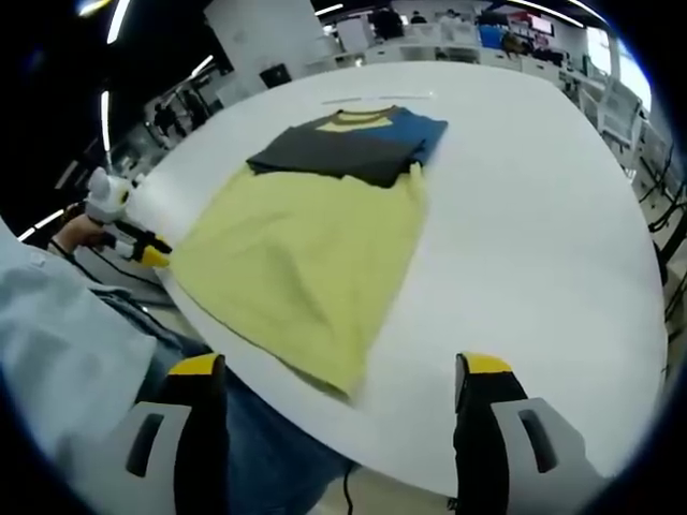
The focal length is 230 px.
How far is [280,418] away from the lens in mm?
139

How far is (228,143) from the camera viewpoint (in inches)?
23.62

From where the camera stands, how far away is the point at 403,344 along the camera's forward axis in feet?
0.480

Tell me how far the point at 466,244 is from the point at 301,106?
0.633 meters

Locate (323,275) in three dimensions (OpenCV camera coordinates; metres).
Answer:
(-0.013, 0.014, 0.191)

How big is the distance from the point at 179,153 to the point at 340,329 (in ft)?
4.689

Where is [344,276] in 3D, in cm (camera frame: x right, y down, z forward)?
(0.4, 1.5, 18.8)

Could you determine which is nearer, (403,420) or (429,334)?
(403,420)

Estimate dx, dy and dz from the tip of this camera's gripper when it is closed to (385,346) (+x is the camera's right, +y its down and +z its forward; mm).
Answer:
(21, 6, 22)

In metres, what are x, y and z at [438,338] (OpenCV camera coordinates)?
(0.068, 0.055, 0.140)

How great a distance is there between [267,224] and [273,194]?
0.203ft

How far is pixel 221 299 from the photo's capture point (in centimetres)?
22.2

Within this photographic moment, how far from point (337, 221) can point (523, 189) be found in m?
0.213

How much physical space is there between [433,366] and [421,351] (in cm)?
1.4

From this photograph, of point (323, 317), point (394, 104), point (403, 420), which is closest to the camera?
point (403, 420)

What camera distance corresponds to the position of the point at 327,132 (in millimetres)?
369

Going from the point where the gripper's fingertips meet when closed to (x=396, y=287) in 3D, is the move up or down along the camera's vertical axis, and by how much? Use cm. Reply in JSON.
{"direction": "up", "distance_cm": 3.3}

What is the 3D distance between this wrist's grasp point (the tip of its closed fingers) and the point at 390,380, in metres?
0.036

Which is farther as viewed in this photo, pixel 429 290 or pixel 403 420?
pixel 429 290

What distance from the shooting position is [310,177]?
29.6 cm

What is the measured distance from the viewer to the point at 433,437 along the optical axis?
0.102 metres

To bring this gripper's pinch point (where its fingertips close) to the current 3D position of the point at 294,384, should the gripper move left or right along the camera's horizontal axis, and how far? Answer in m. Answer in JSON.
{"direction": "left", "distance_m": 0.045}

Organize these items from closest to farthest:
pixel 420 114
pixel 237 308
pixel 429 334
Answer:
pixel 429 334 → pixel 237 308 → pixel 420 114

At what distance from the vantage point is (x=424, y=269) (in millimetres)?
173

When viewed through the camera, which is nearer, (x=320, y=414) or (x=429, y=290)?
(x=320, y=414)

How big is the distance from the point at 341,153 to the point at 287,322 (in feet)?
0.789

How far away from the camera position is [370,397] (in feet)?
0.431
